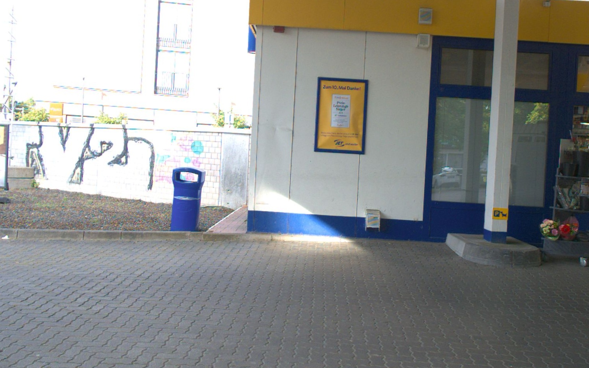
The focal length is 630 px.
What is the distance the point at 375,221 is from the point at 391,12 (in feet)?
9.47

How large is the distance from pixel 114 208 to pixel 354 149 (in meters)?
5.89

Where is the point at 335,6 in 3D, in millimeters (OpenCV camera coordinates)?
(591, -2460, 9062)

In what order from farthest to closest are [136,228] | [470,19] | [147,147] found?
1. [147,147]
2. [136,228]
3. [470,19]

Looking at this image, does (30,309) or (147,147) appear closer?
(30,309)

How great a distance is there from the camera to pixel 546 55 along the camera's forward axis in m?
9.13

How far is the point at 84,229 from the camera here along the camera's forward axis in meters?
9.72

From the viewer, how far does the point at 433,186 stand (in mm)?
9245

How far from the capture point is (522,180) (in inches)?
364

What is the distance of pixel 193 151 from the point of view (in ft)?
48.3

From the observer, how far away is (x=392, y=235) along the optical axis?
364 inches

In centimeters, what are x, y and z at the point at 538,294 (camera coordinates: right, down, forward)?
(254, 110, 655)

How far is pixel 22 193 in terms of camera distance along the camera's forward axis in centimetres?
1629

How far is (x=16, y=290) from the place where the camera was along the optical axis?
648cm

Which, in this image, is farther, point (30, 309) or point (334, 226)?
point (334, 226)

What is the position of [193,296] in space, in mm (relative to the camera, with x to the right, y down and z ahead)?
(-975, 1038, 6205)

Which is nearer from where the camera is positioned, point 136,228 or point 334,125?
point 334,125

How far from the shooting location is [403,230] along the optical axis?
9.29m

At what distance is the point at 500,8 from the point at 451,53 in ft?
3.25

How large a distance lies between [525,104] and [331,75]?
291cm

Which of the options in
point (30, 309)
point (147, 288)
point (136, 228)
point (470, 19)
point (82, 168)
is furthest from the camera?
point (82, 168)

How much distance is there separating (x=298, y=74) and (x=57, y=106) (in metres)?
30.9

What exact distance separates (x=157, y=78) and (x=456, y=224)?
33.0 metres
